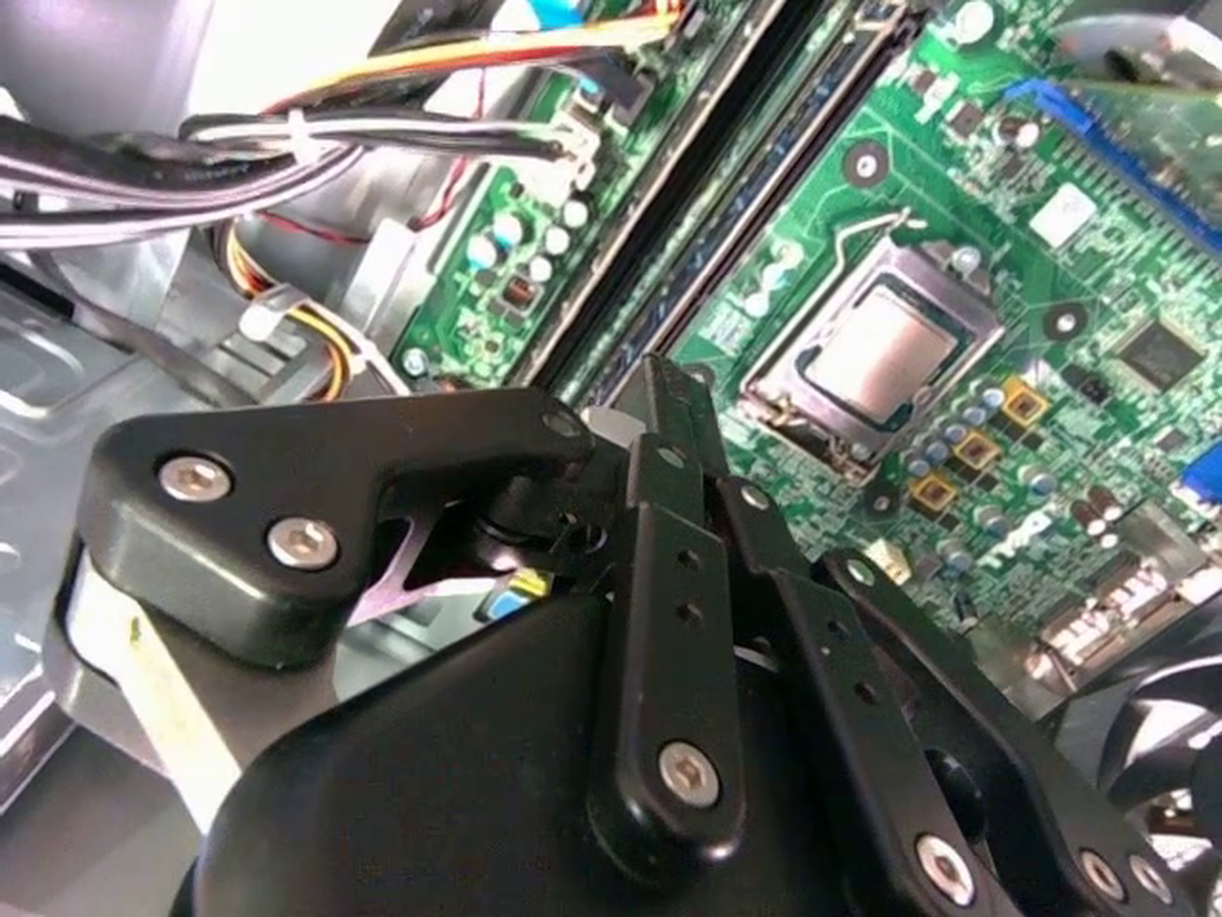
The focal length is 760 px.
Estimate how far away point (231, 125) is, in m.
0.147
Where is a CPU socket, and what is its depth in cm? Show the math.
Position in the image: (871, 354)
Opposite edges: (790, 439), (949, 271)
Span in pixels = sqrt((949 - 790)^2 + (439 - 271)^2) = 231 px
Physical span: about 6.5 cm
Distance from the camera = focal length * physical span / span in pixels = 760 * 6.5 / 231 = 21.4 cm
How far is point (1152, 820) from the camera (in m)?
0.199
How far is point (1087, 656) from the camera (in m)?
0.259
